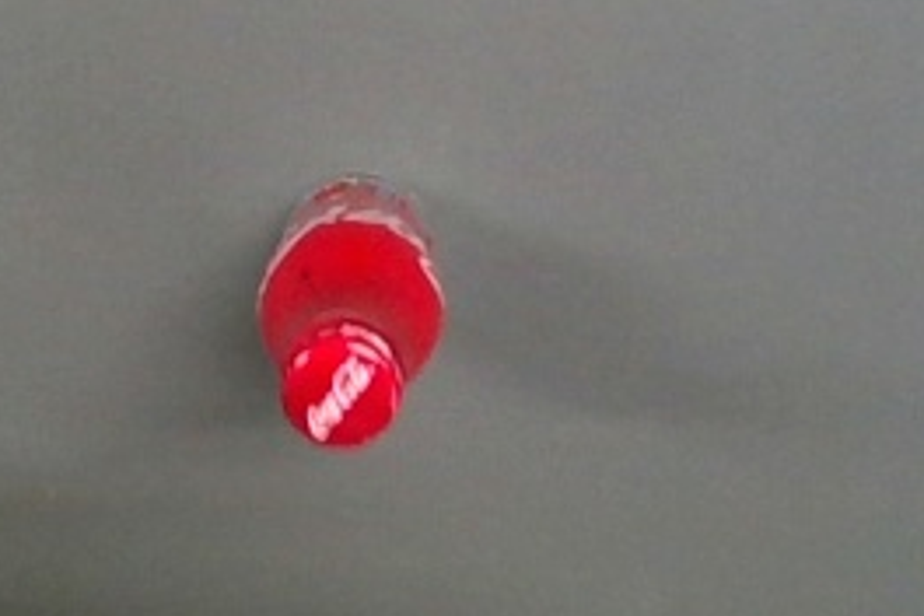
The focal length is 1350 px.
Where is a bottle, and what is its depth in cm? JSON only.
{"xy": [348, 299], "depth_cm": 33.3}
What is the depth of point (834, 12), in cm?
47.0
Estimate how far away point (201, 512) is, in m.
0.502
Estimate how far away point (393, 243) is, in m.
0.367
